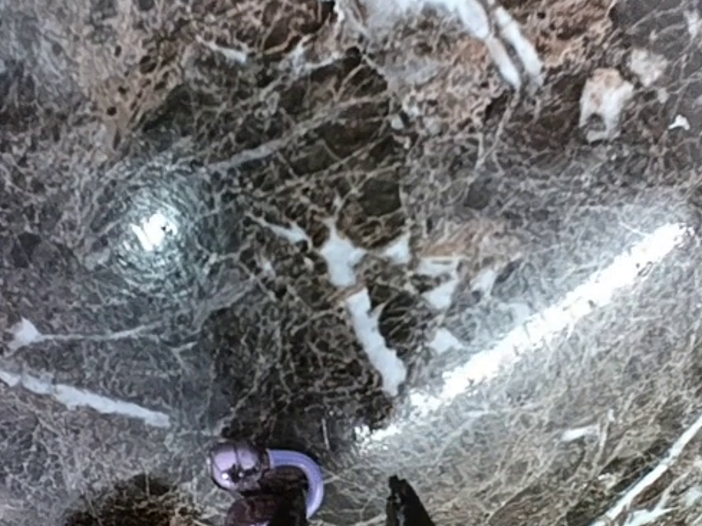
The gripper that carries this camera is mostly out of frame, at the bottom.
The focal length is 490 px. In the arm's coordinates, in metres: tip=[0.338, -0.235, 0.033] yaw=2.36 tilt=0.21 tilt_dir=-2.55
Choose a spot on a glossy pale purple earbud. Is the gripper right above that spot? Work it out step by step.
Glossy pale purple earbud: pixel (240, 464)
Spot straight below the gripper: (346, 454)
Gap right in the image ≈ -0.025 m
Gap up in the image ≈ 0.001 m
Image right, in the arm's axes = (cos(yaw), sin(yaw)) = (cos(2.36), sin(2.36)) = (-0.710, 0.704)
Image up, in the arm's axes = (-sin(yaw), cos(yaw)) = (-0.704, -0.710)
Move = gap right × image right + gap up × image up = -0.025 × (-0.710, 0.704) + 0.001 × (-0.704, -0.710) = (0.017, -0.018) m
Target = tip + move = (0.338, -0.235) + (0.017, -0.018) = (0.355, -0.253) m
Length of the move = √(0.017² + (-0.018)²) = 0.025 m
Lined up (within 0.02 m)? 0.025 ≥ 0.02, so no
